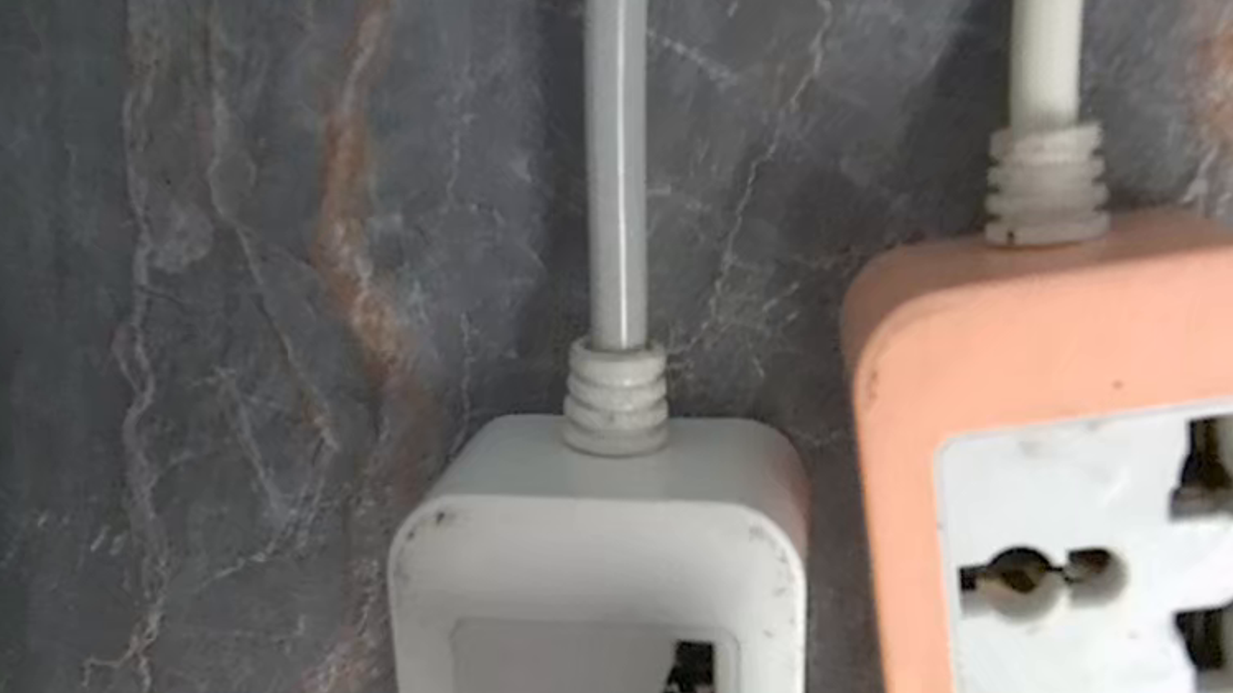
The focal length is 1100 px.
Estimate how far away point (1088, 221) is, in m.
0.12
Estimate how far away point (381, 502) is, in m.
0.16
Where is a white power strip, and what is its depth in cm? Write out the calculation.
Pixel: (596, 585)
Edge pixels: (392, 638), (806, 596)
Apparent size = √((806 − 392)² + (638 − 596)²) = 416 px
Physical size ≈ 4.9 cm
Distance from the camera = focal length × physical size / apparent size = 1100 × 4.9 / 416 = 13.0 cm
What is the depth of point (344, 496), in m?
0.16
